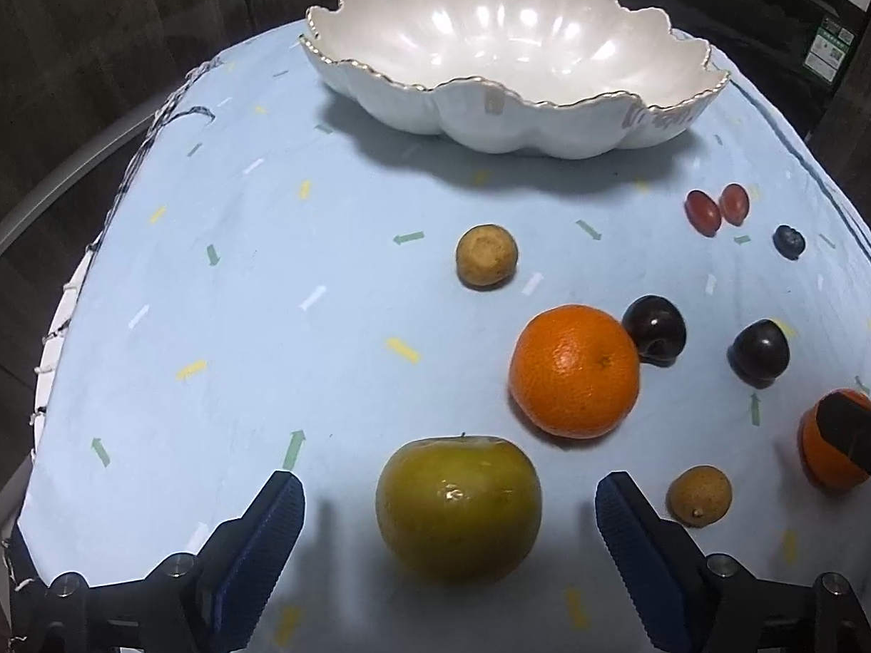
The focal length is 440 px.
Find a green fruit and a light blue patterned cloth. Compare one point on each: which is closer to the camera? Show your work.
Green fruit: at (456, 504), depth ≈ 10.3 cm
Light blue patterned cloth: at (259, 321), depth ≈ 18.1 cm
Depths: 10.3 < 18.1
Closer to the camera: green fruit
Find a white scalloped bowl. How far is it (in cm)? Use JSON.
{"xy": [484, 60], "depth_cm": 29.2}
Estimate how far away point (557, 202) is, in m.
0.218
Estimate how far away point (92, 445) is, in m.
0.149
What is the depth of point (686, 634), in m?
0.057
